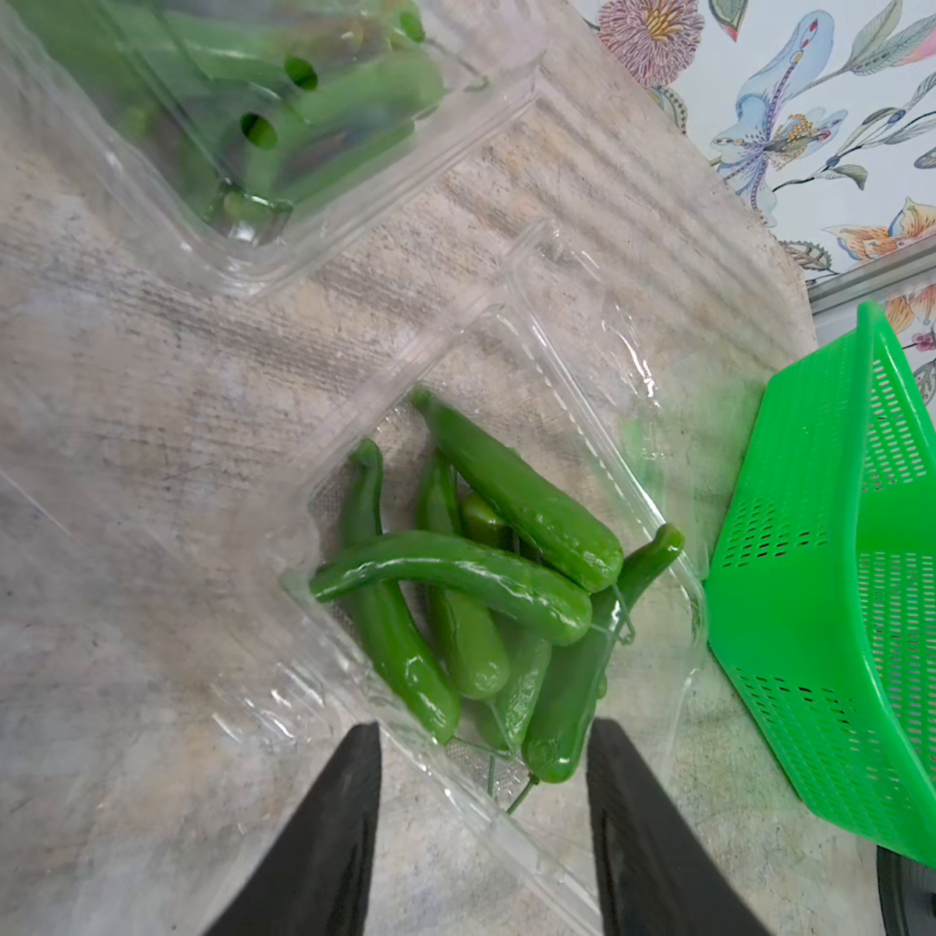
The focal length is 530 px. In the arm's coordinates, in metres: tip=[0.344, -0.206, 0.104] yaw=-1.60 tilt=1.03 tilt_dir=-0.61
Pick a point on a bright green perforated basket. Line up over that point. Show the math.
Bright green perforated basket: pixel (840, 606)
Going straight down, the gripper lands at: (283, 711)
Gap right in the picture: about 0.223 m
Gap up in the picture: about 0.034 m
Picture right, in the arm's axes = (cos(yaw), sin(yaw)) = (cos(-1.60), sin(-1.60)) = (-0.029, -1.000)
Picture up, in the arm's axes = (-sin(yaw), cos(yaw)) = (1.000, -0.029)
Move = gap right * picture right + gap up * picture up = 0.223 * (-0.029, -1.000) + 0.034 * (1.000, -0.029) = (0.028, -0.224) m
Target = tip + move = (0.344, -0.206) + (0.028, -0.224) = (0.372, -0.430) m
Distance to move = sqrt(0.028^2 + (-0.224)^2) = 0.226 m
Lined up already (within 0.02 m)? 0.226 >= 0.02, so no
